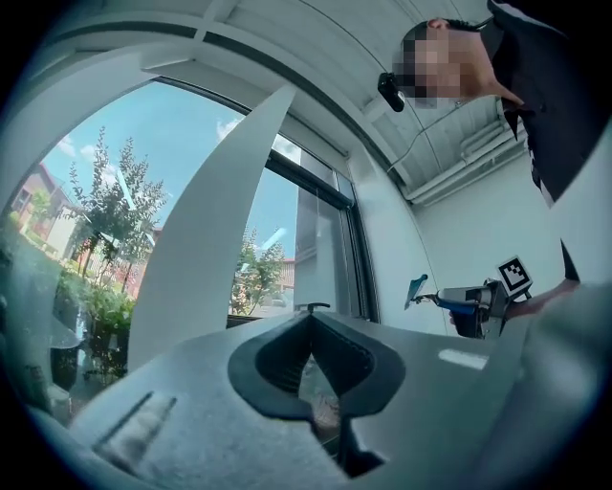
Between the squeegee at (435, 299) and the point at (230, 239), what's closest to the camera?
point at (230, 239)

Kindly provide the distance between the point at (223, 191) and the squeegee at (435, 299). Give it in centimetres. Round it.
41

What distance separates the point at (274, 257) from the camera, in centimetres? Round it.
66

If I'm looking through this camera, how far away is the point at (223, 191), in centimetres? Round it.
17

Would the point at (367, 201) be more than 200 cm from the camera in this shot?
no

